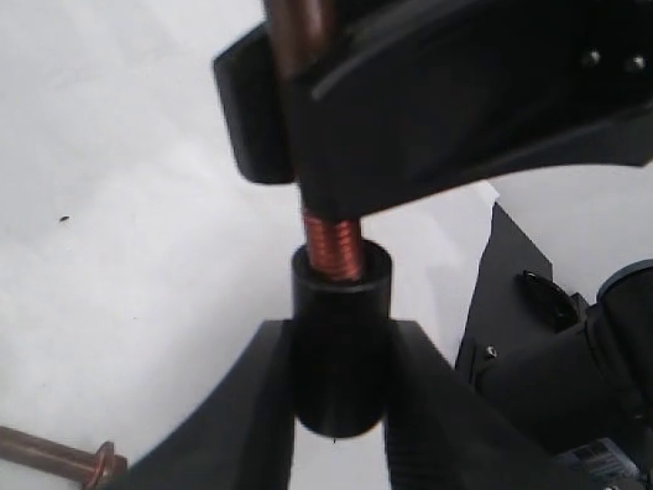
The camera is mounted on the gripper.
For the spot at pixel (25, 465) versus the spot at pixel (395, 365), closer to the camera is the spot at pixel (395, 365).
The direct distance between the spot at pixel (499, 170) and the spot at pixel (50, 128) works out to 0.25 m.
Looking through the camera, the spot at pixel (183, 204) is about 0.32 m away.
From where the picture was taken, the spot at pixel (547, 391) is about 0.38 m away.
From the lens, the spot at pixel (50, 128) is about 0.29 m away.
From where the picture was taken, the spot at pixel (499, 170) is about 0.10 m away.
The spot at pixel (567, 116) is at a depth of 0.09 m.
